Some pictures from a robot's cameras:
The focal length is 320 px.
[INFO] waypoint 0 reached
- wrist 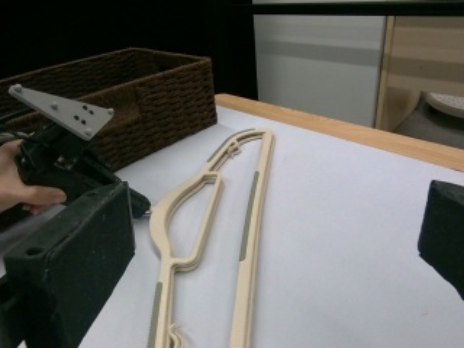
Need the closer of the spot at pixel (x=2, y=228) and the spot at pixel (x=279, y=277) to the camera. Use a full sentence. Of the spot at pixel (x=2, y=228) and the spot at pixel (x=279, y=277), the one in front from the camera's view is the spot at pixel (x=279, y=277).
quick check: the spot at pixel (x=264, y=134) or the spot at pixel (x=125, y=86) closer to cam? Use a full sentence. Out of the spot at pixel (x=264, y=134) and the spot at pixel (x=125, y=86), closest to the camera is the spot at pixel (x=125, y=86).
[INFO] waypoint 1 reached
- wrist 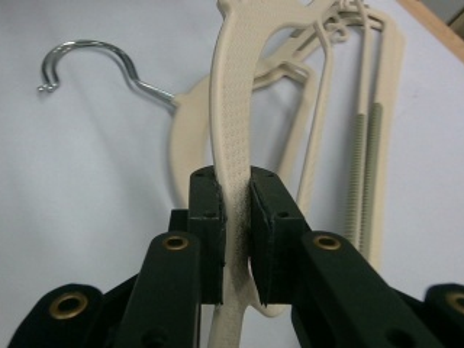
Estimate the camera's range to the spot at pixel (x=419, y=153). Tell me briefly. The depth of the spot at pixel (x=419, y=153) is 23 centimetres.
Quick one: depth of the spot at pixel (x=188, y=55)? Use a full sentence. In camera coordinates, the spot at pixel (x=188, y=55) has a depth of 21 centimetres.
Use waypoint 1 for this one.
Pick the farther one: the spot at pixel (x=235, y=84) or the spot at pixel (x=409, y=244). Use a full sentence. Between the spot at pixel (x=235, y=84) and the spot at pixel (x=409, y=244), the more distant from the lens is the spot at pixel (x=409, y=244).
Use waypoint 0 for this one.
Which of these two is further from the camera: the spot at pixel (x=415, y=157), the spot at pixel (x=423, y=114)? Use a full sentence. Of the pair the spot at pixel (x=415, y=157) and the spot at pixel (x=423, y=114), the one farther out is the spot at pixel (x=423, y=114).
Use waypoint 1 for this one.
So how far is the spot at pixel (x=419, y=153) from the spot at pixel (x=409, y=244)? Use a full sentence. The Euclidean distance from the spot at pixel (x=419, y=153) to the spot at pixel (x=409, y=244) measures 8 centimetres.
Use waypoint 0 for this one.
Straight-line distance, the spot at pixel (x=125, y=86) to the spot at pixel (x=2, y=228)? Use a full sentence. Between the spot at pixel (x=125, y=86) and the spot at pixel (x=2, y=228), the distance is 24 centimetres.
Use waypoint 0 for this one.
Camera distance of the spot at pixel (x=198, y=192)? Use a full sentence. The spot at pixel (x=198, y=192) is at a depth of 42 centimetres.
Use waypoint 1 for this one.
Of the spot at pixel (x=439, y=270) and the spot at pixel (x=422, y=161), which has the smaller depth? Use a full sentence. When the spot at pixel (x=439, y=270) and the spot at pixel (x=422, y=161) are compared by distance to the camera, the closer is the spot at pixel (x=439, y=270).
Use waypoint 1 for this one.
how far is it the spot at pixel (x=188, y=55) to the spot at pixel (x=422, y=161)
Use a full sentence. distance from the spot at pixel (x=188, y=55) to the spot at pixel (x=422, y=161) is roughly 18 centimetres
